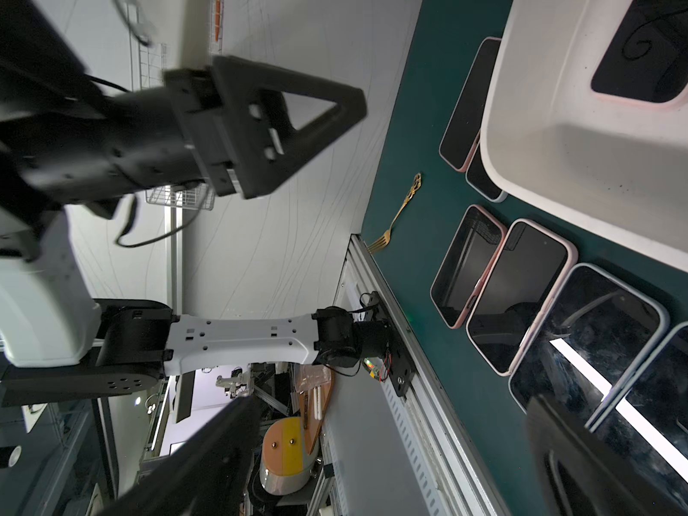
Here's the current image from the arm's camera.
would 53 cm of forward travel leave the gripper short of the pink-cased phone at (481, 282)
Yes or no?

No

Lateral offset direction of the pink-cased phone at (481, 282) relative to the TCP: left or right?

right

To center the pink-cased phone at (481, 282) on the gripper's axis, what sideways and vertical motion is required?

Right 11.7 cm and down 10.1 cm

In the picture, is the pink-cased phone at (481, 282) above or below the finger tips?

Above

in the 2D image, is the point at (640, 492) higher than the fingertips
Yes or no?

No

